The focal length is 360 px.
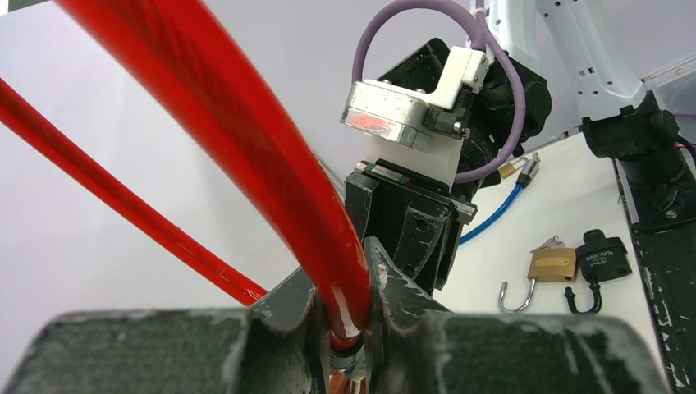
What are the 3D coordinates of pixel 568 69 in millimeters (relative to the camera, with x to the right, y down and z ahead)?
(277, -166, 453)

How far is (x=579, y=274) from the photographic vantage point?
1.616ft

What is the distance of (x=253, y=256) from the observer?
2.964 ft

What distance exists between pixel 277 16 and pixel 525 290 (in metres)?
0.820

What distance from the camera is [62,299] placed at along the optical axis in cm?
62.9

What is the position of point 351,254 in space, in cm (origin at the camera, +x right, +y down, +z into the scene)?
(0.0, 1.3, 8.4)

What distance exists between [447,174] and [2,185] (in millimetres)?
801

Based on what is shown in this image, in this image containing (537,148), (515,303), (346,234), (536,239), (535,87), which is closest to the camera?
(346,234)

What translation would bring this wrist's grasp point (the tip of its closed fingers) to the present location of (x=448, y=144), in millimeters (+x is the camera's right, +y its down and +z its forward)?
(56, -49, 53)

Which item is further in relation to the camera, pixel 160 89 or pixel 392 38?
pixel 392 38

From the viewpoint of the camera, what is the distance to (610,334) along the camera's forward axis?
0.110 ft

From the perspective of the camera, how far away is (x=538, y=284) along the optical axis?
20.76 inches

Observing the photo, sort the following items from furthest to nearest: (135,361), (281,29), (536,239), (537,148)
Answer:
(281,29) → (537,148) → (536,239) → (135,361)

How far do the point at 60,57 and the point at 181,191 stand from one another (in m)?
0.375

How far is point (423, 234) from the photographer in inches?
8.01

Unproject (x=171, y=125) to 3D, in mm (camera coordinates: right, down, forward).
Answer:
(-454, -182, 880)

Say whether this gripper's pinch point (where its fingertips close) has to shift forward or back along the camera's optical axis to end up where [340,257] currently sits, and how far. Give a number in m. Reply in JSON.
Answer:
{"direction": "back", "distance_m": 0.067}

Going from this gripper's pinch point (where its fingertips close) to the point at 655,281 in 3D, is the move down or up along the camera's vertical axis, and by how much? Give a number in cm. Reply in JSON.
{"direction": "down", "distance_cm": 8.1}

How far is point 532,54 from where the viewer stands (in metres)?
0.328

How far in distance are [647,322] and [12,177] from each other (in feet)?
3.280

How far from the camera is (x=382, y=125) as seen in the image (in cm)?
17.5

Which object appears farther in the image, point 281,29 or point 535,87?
point 281,29

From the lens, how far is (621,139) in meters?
0.456

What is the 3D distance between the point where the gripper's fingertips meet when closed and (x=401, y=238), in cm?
6.9

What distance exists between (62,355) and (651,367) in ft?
0.178

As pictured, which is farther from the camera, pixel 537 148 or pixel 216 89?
pixel 537 148

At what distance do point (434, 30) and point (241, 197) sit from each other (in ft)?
2.032
